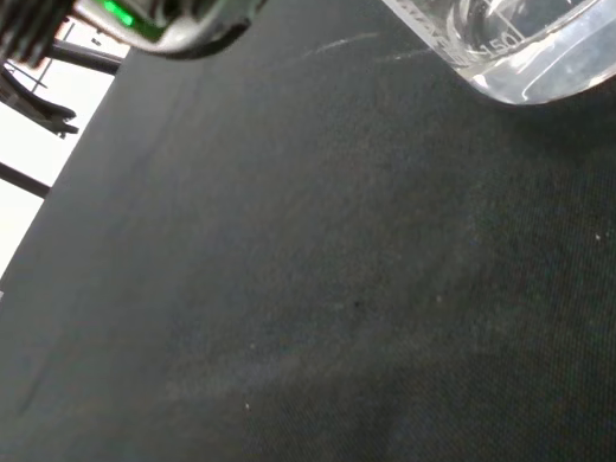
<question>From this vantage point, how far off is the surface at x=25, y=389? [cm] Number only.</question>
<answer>35.0</answer>
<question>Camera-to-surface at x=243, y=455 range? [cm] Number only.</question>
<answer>17.6</answer>
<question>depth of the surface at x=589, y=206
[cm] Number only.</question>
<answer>13.2</answer>
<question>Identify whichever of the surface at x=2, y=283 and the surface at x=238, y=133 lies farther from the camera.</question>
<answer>surface at x=2, y=283</answer>
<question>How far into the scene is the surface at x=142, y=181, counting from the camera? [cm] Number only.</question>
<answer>38.6</answer>
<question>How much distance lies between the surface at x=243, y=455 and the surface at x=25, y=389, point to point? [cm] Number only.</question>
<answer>21.1</answer>
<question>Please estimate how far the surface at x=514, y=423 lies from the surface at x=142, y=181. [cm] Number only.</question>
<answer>29.8</answer>
